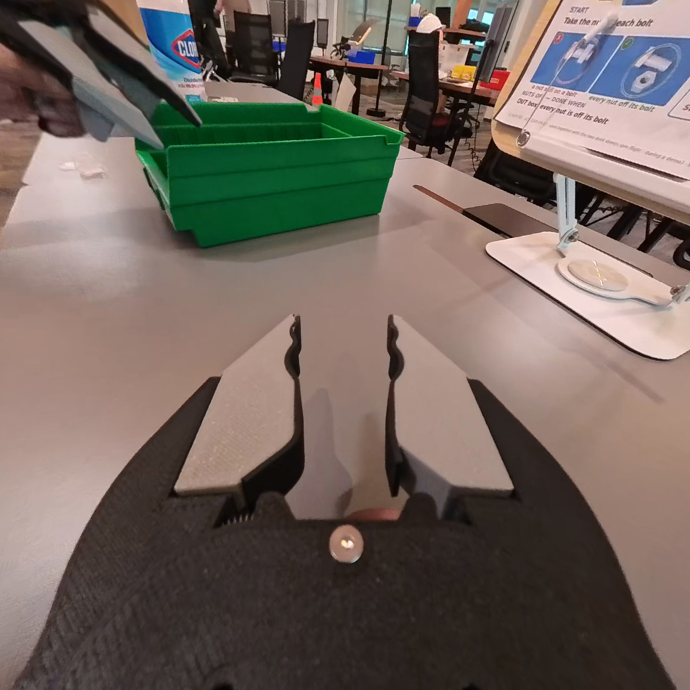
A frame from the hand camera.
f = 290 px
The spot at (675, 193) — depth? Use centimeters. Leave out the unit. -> 20.0
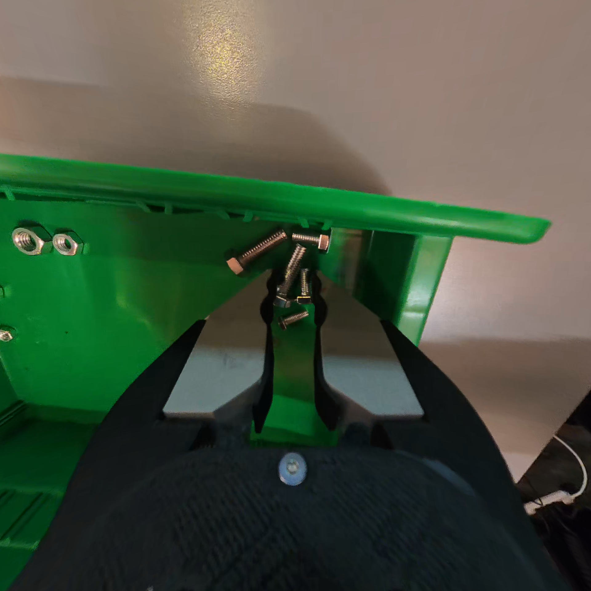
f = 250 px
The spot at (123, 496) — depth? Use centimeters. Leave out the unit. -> 4.6
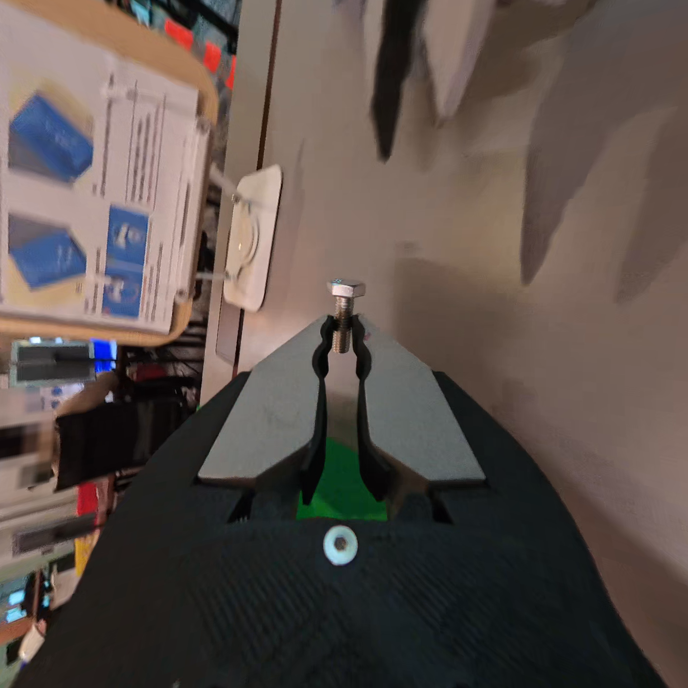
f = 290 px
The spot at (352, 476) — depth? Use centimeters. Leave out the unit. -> 24.6
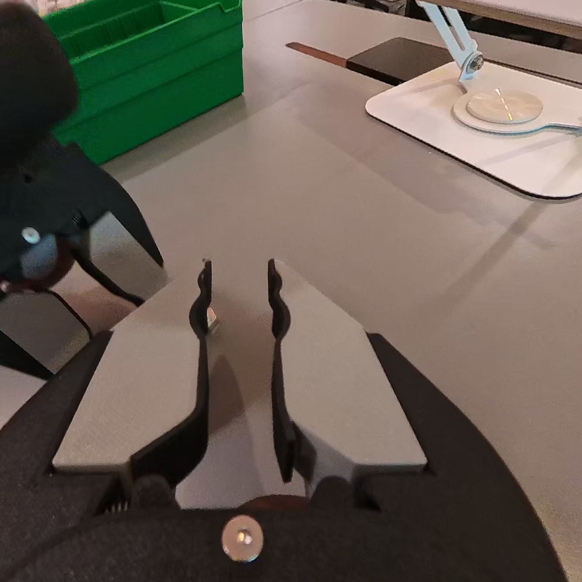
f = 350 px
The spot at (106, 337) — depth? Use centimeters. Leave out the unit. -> 8.6
